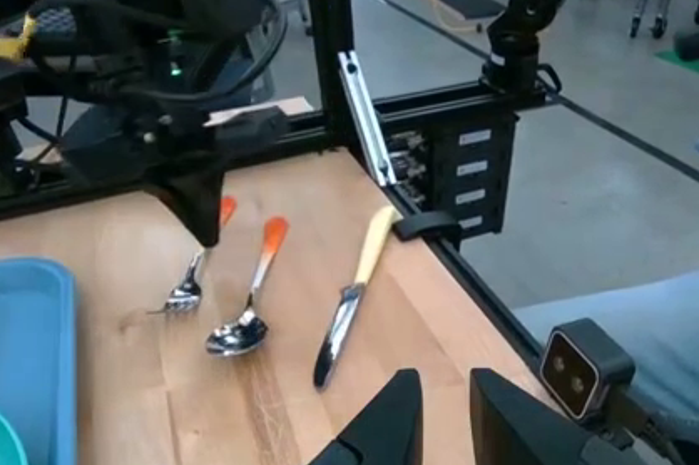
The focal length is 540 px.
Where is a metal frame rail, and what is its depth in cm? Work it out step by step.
Pixel: (368, 121)
Endpoints: (344, 52), (386, 186)
Span in the image = sqrt((386 - 344)^2 + (186 - 52)^2) = 140 px
True span: about 15.0 cm
Distance from the camera = focal length * true span / span in the image = 540 * 15.0 / 140 = 57.9 cm
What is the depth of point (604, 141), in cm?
235.7
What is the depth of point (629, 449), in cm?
31.8
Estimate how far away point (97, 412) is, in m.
0.35
